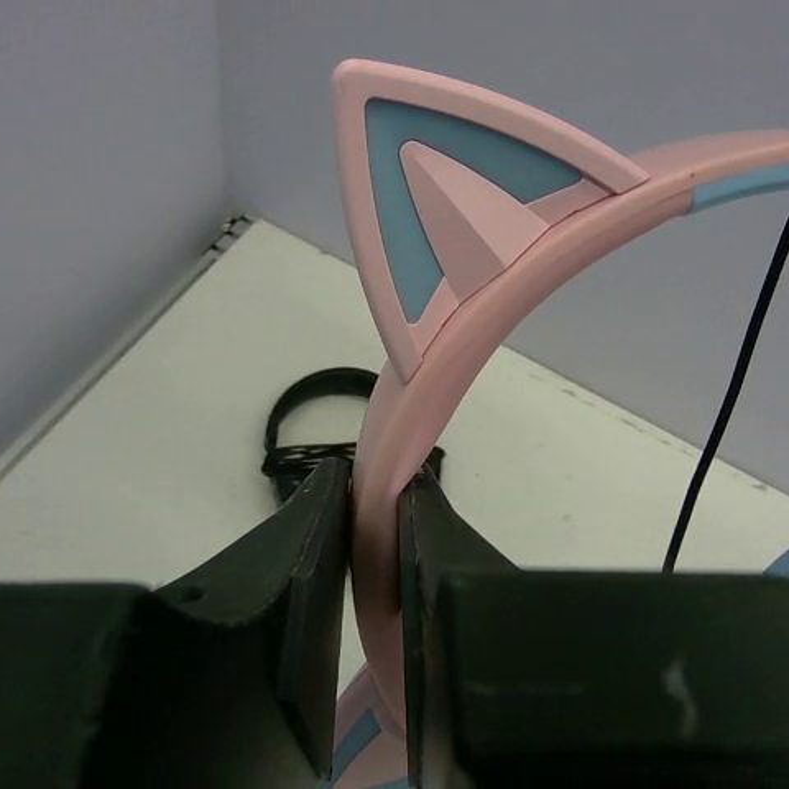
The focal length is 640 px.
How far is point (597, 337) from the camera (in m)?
0.668
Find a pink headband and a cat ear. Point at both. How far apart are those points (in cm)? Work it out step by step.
Pink headband: pixel (559, 221), depth ≈ 10.5 cm
Cat ear: pixel (442, 181), depth ≈ 10.3 cm
Offset in the image plane ≈ 2.0 cm
Depth offset = 10.5 - 10.3 = 0.2 cm
Straight-line distance = √(offset in the image plane² + depth offset²) = √(2.0² + 0.2²) = 2.0 cm
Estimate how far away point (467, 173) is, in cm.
10.3
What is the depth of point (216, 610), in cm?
6.6
